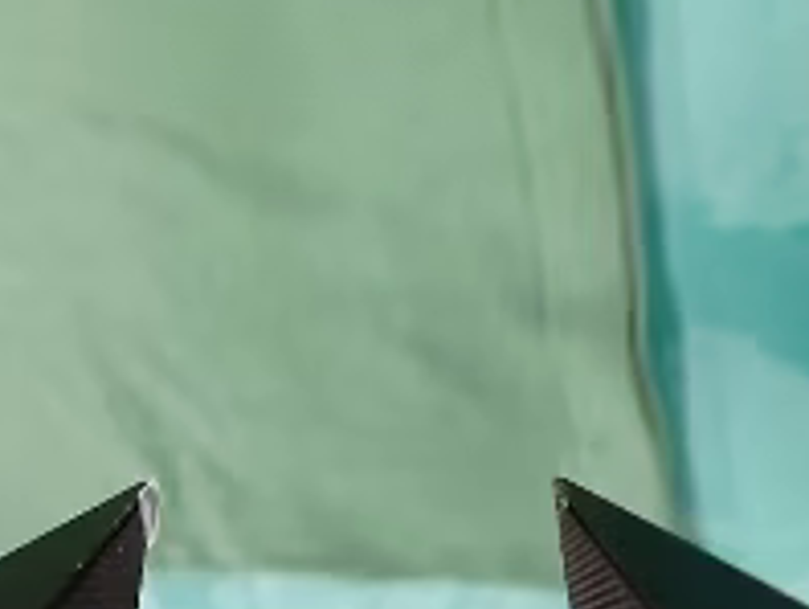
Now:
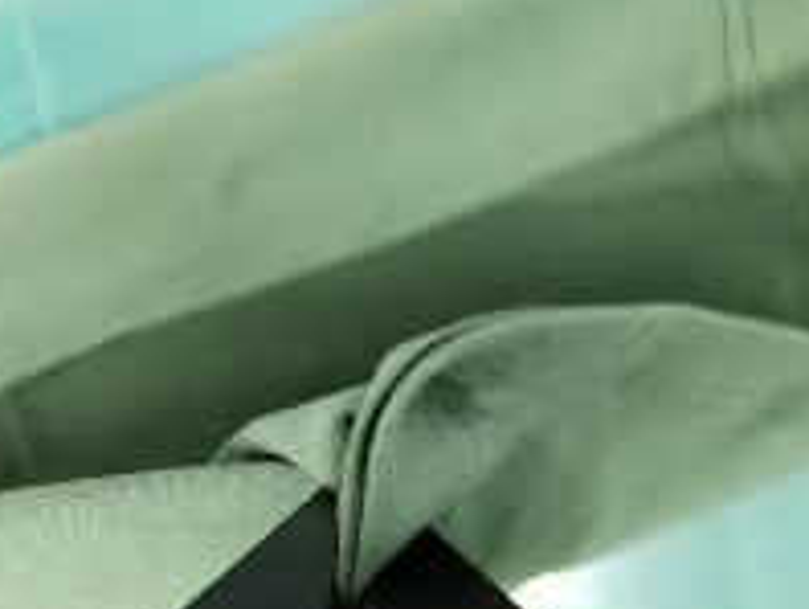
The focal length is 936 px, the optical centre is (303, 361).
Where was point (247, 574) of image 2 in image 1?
on the gripper
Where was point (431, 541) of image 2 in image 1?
on the gripper
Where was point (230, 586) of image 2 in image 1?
on the gripper
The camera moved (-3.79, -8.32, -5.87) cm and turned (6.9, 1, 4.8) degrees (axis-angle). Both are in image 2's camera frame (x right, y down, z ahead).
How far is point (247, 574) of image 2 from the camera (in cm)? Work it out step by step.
In image 1: it moves with the camera, so can't triangulate
Depth by eye ~ 12.7 cm
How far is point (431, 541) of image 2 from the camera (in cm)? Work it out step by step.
In image 1: it moves with the camera, so can't triangulate
Depth by eye ~ 13.9 cm
